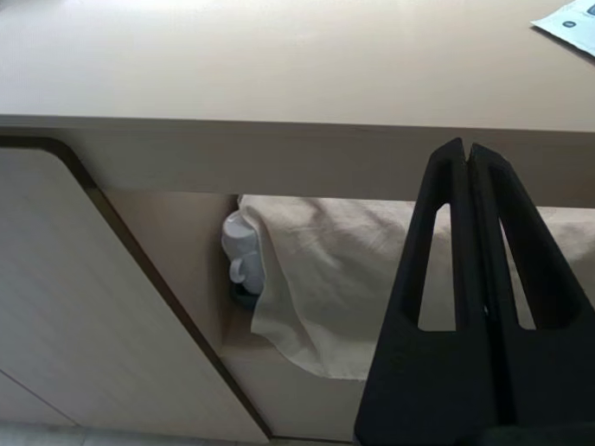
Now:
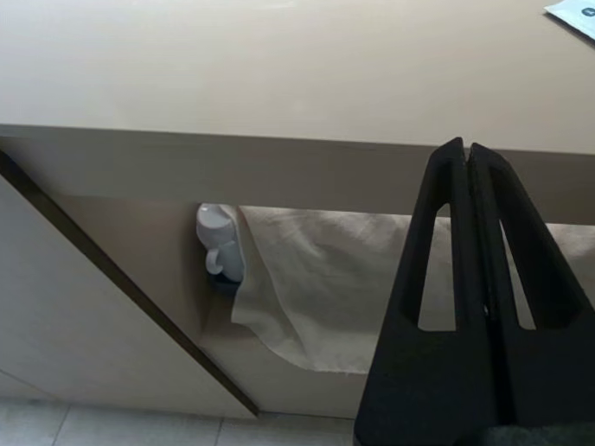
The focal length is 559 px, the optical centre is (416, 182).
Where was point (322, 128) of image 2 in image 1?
[343, 116]
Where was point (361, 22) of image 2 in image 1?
[375, 36]
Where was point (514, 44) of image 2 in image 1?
[505, 51]
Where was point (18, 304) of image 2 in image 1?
[57, 308]
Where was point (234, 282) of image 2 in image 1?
[254, 294]
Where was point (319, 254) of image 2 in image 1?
[334, 264]
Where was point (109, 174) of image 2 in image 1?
[158, 164]
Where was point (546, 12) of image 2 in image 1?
[532, 25]
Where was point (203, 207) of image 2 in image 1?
[230, 218]
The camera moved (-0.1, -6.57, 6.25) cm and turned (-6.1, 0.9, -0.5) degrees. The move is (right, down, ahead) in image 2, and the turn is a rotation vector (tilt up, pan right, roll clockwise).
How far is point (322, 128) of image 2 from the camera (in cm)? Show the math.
In image 1: (343, 116)
Lens distortion: small
With the camera's turn undone = (343, 116) rotated by (6.1, -0.9, 0.5) degrees = (333, 54)
Shift in y = 54 - 128 = -74 px
Pixels from centre = 54 - 182 = -128 px
Depth = (focal length × move down - pixels from centre × move ahead) / shift = (559 × (-6.57) - (-128) × 6.25) / (-74) = (-3672.63 - (-800)) / (-74) = -2872.63 / (-74) = 38.8 cm
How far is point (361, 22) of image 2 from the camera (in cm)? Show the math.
In image 1: (375, 36)
Lens distortion: small
With the camera's turn undone = (375, 36) rotated by (6.1, -0.9, 0.5) degrees = (366, -30)
Shift in y = -30 - 22 = -52 px
Pixels from centre = -30 - 182 = -212 px
Depth = (focal length × move down - pixels from centre × move ahead) / shift = (559 × (-6.57) - (-212) × 6.25) / (-52) = (-3672.63 - (-1325)) / (-52) = -2347.63 / (-52) = 45.1 cm
